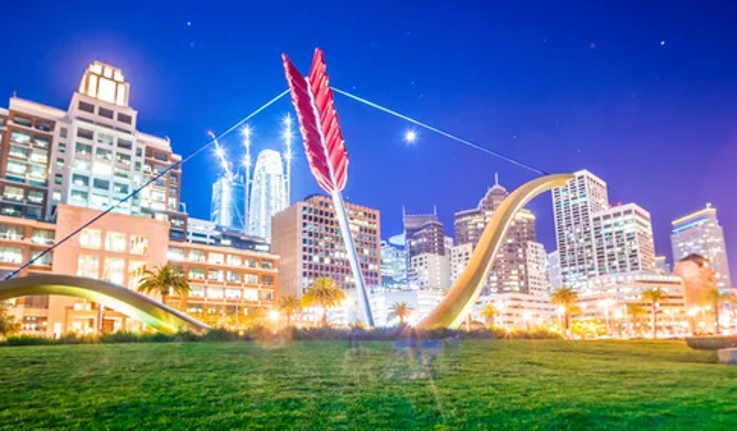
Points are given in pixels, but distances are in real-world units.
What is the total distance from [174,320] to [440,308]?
48.3 feet

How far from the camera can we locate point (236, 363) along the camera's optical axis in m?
15.2

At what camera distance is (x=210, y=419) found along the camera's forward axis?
26.1 feet

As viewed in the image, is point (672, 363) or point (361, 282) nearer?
point (672, 363)

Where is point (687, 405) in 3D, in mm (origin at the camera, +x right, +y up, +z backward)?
(6016, -3586, -9189)

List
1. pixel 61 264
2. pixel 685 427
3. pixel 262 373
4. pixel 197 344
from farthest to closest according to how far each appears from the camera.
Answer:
pixel 61 264 → pixel 197 344 → pixel 262 373 → pixel 685 427

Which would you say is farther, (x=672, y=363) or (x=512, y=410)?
(x=672, y=363)

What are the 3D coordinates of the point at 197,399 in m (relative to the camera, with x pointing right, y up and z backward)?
(-3.11, -3.36, -9.44)

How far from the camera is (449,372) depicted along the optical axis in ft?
45.1

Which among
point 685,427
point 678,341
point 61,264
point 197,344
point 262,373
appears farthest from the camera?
point 61,264

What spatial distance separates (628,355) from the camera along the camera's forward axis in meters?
23.0

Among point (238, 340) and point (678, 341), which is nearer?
point (238, 340)

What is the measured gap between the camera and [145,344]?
22345mm

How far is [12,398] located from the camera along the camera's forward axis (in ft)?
30.2

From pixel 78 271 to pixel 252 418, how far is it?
65366mm

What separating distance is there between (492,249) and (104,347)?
21.5 m

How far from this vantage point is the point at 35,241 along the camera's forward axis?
7257cm

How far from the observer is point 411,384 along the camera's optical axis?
11.4m

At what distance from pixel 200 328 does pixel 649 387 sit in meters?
22.3

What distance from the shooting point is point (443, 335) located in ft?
95.3

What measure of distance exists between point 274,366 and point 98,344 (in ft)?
44.1

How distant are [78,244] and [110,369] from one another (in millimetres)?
59543

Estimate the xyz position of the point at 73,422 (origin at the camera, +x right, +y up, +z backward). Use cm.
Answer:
(-427, -301, -764)
